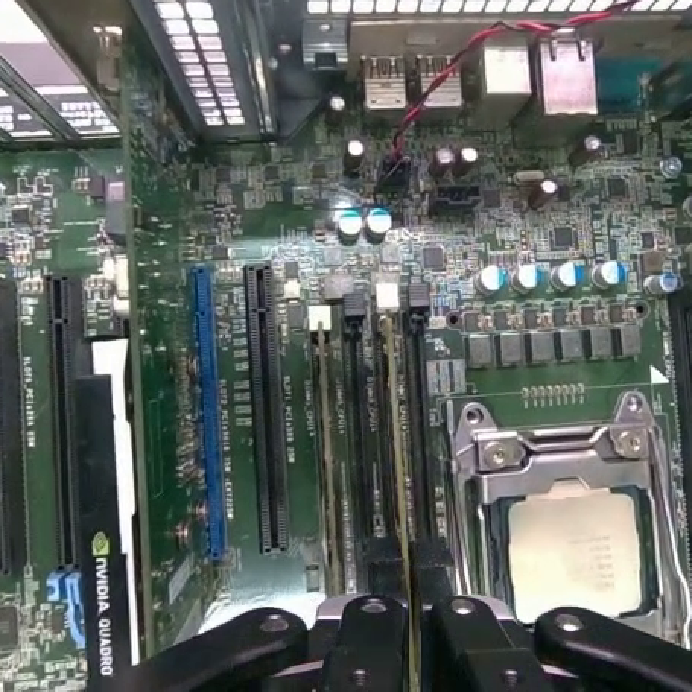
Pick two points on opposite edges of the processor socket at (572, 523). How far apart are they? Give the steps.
Physical size ≈ 7.6 cm
Edges: (450, 531), (673, 518)
Apparent size = √((673 − 450)² + (531 − 518)²) = 223 px
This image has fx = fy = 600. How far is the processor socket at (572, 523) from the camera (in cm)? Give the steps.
Depth = focal length × physical size / apparent size = 600 × 7.6 / 223 = 20.4 cm
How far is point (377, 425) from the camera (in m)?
0.192
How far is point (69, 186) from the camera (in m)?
0.194
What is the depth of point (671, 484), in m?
0.206
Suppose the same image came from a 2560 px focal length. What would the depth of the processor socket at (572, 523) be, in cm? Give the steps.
Depth = focal length × physical size / apparent size = 2560 × 7.6 / 223 = 87.2 cm
